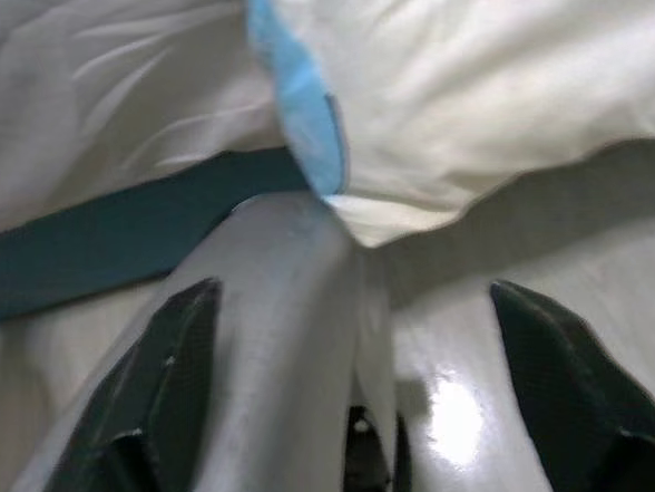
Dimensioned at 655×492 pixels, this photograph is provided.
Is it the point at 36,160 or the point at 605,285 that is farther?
the point at 605,285

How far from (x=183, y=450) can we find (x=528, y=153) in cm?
15.1

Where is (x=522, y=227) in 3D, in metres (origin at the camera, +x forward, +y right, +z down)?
(0.505, 0.218, -0.021)

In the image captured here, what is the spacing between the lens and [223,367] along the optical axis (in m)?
0.109

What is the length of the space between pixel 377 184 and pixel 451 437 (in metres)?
0.363

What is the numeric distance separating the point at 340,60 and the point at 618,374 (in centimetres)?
11.7

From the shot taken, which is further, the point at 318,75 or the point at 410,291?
the point at 410,291

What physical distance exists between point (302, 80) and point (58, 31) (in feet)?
0.464

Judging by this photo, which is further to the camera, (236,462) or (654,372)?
(654,372)

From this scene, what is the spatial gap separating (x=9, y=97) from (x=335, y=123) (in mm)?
196

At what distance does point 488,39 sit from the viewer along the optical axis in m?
0.140

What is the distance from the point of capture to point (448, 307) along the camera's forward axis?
19.41 inches

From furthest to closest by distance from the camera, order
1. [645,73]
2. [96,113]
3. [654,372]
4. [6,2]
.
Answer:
[654,372] → [96,113] → [6,2] → [645,73]

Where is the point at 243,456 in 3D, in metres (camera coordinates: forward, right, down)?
(0.093, -0.017, 0.043)

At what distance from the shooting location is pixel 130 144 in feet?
0.918

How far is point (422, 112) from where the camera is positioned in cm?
15.0

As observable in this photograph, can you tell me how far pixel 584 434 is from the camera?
0.076m

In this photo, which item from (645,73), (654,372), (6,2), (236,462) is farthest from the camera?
(654,372)

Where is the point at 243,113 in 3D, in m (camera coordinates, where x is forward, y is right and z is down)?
(0.272, -0.051, -0.081)

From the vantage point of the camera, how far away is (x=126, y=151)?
11.27 inches

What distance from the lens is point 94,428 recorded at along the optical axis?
0.219 feet

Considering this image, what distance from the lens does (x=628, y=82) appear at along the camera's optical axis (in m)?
0.154
